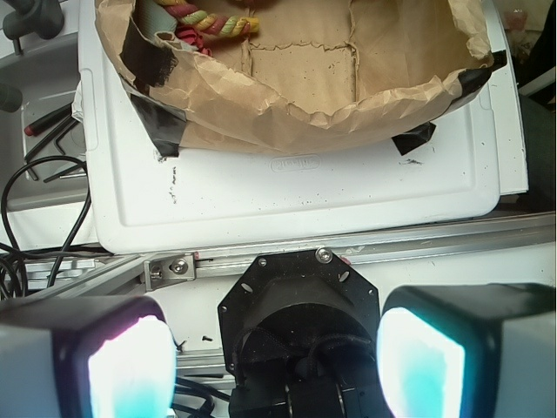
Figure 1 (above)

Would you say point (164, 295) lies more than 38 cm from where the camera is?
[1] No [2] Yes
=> [1] No
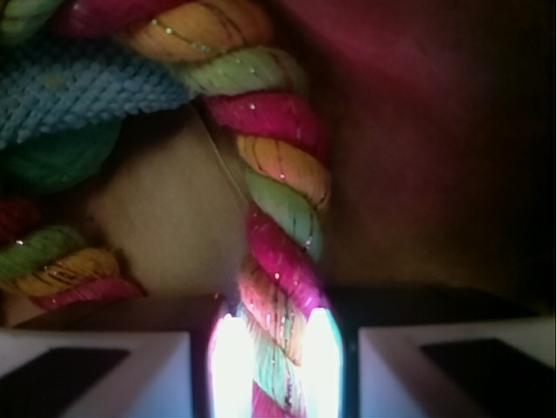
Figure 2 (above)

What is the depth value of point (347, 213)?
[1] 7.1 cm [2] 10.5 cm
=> [1] 7.1 cm
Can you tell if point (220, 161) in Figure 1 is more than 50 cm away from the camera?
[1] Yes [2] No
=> [2] No
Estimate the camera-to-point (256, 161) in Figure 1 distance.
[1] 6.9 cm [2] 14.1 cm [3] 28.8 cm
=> [3] 28.8 cm
